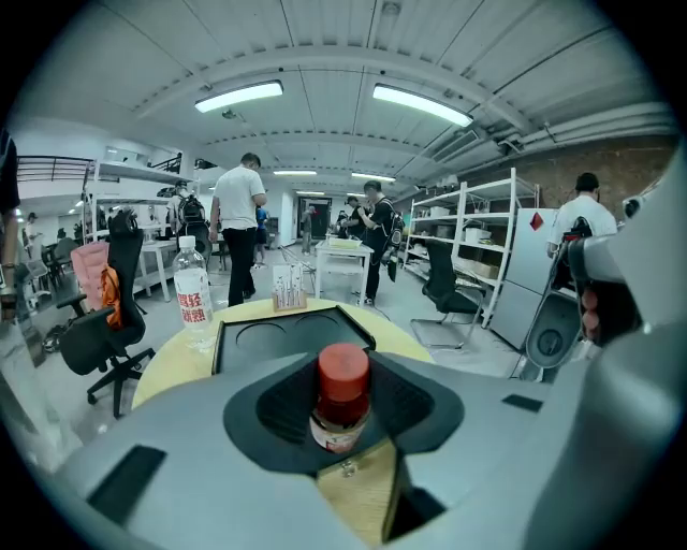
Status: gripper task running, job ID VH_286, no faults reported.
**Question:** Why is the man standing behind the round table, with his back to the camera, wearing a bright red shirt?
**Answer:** His shirt is white, not bright red.

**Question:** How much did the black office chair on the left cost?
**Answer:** The photo can't show that.

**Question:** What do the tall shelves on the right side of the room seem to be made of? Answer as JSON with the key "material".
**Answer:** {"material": "metal"}

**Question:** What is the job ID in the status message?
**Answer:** VH_286

**Question:** Estimate, in the real 3D scene, the distance from the small bottle @ (341, 399) to the box @ (281, 336). Answer in metres. Roughly is fine. Tell me briefly.
**Answer:** ~0.2 m

